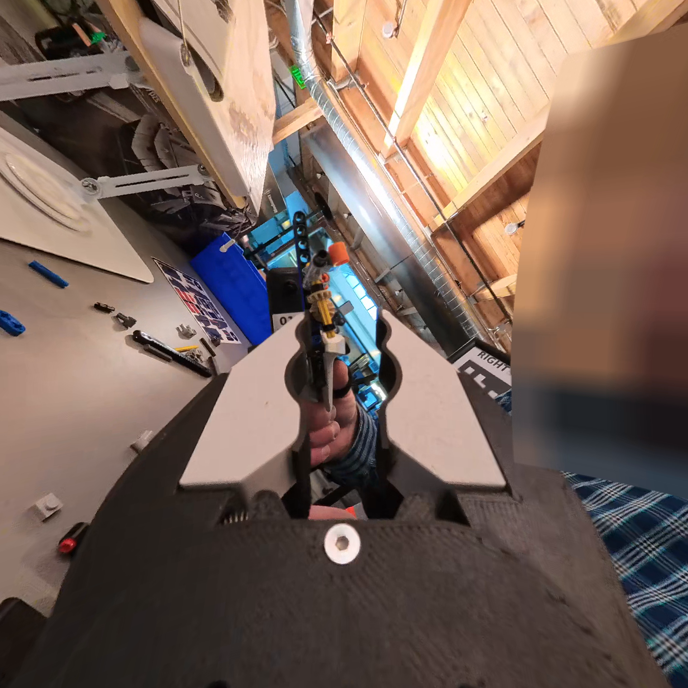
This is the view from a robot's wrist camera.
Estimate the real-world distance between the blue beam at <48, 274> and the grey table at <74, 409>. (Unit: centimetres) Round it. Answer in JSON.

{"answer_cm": 12}

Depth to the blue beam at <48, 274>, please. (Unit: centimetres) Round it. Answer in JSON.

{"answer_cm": 22}

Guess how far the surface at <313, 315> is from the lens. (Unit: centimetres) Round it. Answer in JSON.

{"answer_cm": 15}

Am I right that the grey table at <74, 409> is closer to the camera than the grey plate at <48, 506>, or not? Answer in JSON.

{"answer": false}

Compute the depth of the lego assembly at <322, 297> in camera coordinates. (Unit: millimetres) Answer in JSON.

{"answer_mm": 144}

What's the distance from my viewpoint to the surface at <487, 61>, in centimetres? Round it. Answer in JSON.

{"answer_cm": 255}

